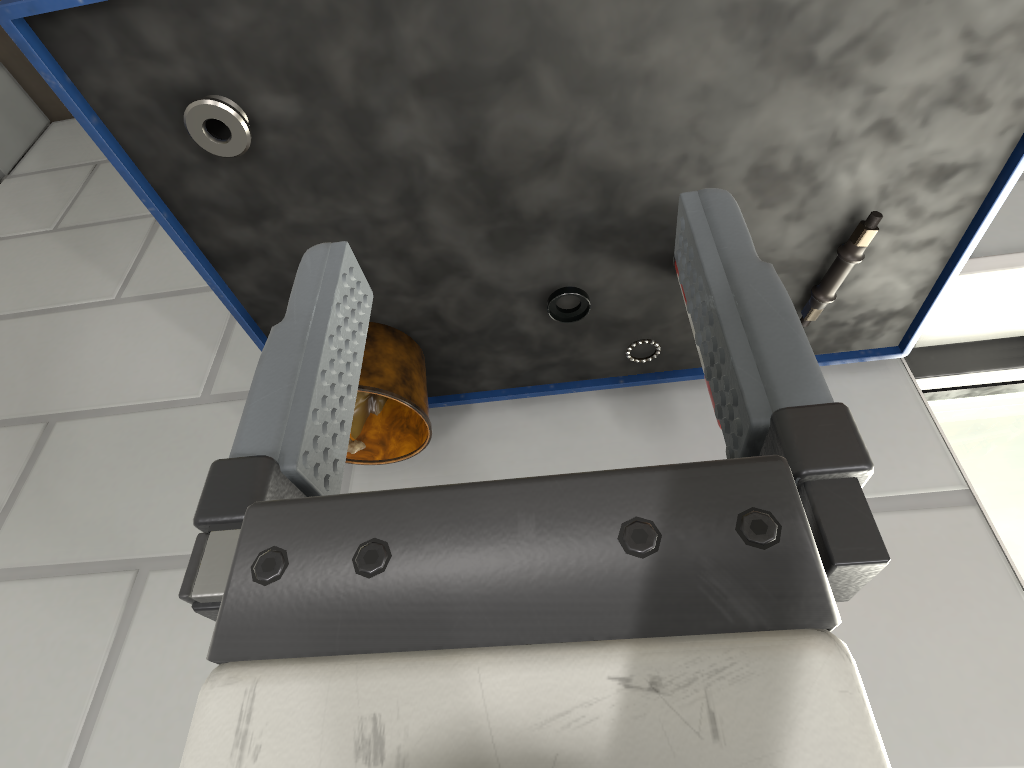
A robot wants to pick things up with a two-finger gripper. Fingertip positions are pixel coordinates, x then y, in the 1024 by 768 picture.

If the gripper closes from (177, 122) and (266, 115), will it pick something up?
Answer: Yes

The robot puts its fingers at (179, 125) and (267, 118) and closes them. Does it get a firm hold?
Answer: Yes

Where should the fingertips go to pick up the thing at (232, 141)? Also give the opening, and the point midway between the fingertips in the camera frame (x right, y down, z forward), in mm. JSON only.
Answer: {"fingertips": [[173, 90], [267, 148]], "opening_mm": 65, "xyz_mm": [-204, -185, 409]}

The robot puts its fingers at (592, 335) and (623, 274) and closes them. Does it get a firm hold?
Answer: No

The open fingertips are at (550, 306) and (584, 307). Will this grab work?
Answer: No

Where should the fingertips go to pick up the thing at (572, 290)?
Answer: [[557, 331], [583, 269]]

